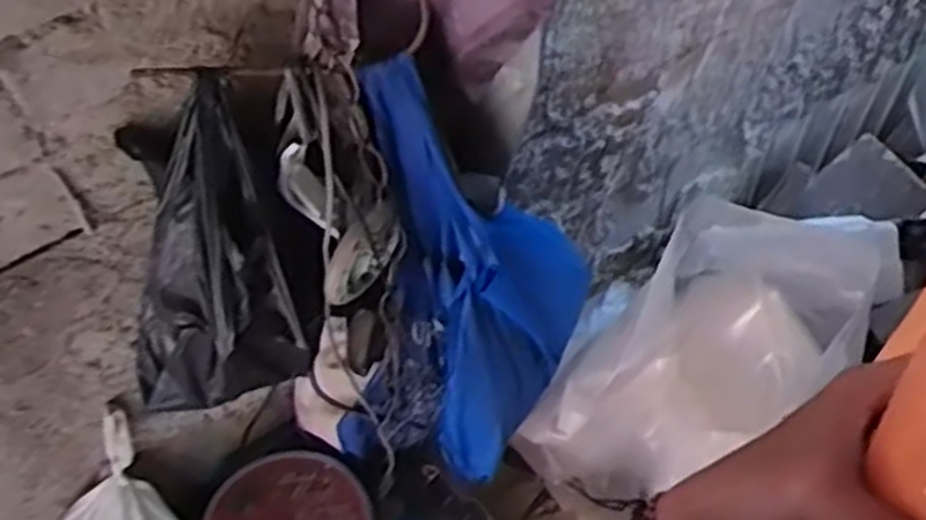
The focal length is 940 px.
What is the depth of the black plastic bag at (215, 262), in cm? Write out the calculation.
Edge pixels: (211, 71), (211, 407)
Actual size ~ 29.0 cm
Size in the image = 407 - 71 = 336 px
Depth = focal length * actual size / size in the image = 940 * 29.0 / 336 = 81.1 cm
